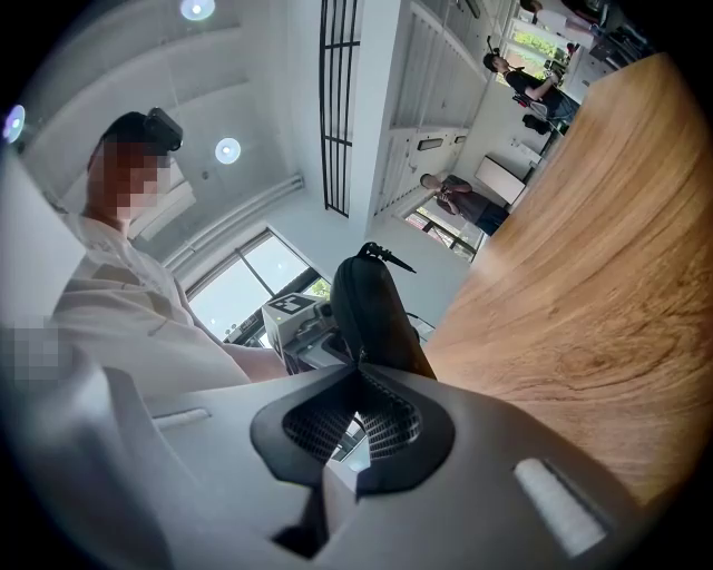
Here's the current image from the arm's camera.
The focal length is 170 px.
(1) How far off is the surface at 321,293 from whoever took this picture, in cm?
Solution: around 301.1 centimeters
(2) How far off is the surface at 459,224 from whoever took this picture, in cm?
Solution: around 387.0 centimeters
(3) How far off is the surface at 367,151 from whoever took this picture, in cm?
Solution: around 191.5 centimeters
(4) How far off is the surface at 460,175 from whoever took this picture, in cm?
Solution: around 448.2 centimeters
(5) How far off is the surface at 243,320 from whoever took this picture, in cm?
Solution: around 263.3 centimeters
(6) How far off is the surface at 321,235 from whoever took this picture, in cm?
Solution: around 322.1 centimeters
